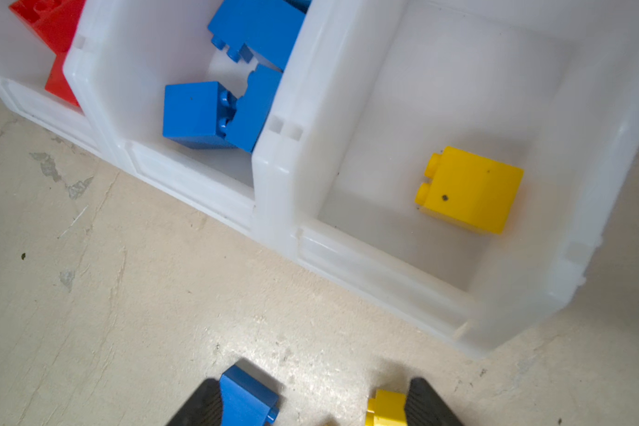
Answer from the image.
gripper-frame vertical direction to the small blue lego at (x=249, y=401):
down
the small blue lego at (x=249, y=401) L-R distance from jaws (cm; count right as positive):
-4
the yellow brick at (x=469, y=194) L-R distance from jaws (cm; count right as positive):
8
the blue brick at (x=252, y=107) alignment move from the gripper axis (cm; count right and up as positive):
-3, 6
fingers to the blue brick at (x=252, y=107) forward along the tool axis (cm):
14
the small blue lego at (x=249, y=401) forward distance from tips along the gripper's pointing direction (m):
0.07
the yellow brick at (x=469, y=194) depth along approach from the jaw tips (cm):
8
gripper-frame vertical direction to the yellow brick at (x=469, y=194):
up
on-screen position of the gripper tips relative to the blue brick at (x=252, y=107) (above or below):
below
